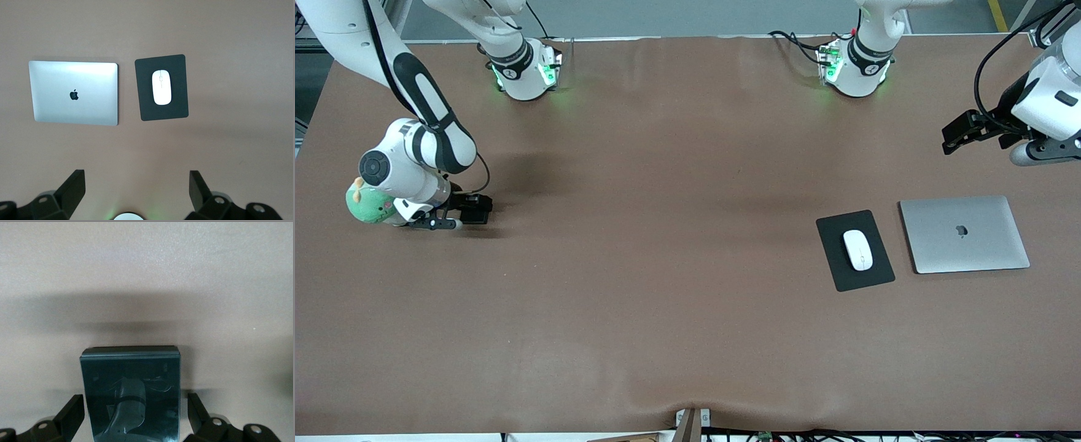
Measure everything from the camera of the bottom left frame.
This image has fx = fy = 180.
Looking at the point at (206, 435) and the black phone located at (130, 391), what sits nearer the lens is the point at (206, 435).
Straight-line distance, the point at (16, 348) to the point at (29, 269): 2.5 in.
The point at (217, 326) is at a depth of 5.2 in.
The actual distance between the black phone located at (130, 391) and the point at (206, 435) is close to 2.3 in.
